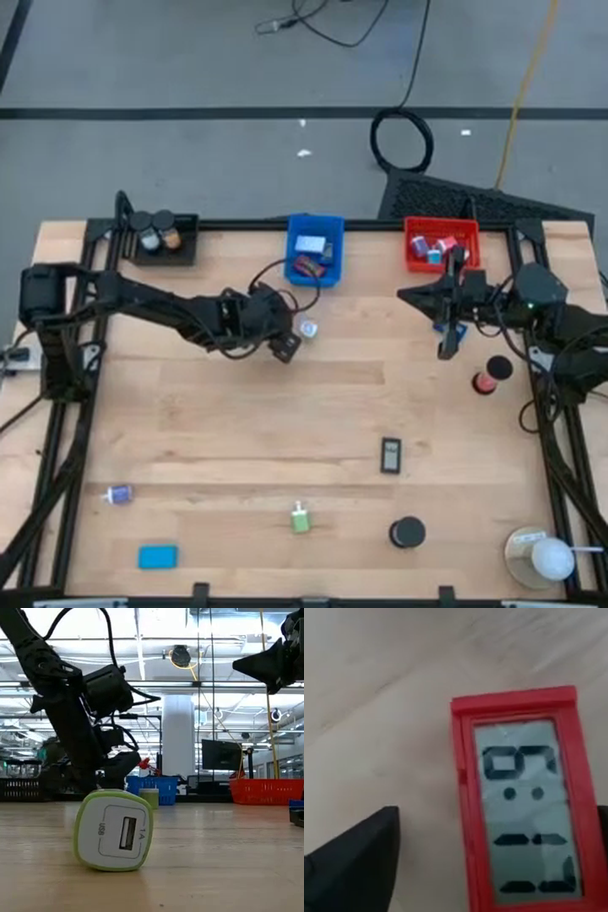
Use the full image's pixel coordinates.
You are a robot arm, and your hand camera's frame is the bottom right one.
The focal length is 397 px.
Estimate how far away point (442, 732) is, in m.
0.12
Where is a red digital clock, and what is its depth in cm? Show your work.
Position in the image: (532, 813)
Edge pixels: (461, 821), (596, 807)
Span in the image = sqrt((596 - 461)^2 + (821 - 807)^2) = 136 px
True span: about 3.1 cm
Distance = focal length * true span / span in the image = 397 * 3.1 / 136 = 9.0 cm
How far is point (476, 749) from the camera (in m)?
0.10
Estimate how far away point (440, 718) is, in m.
0.12
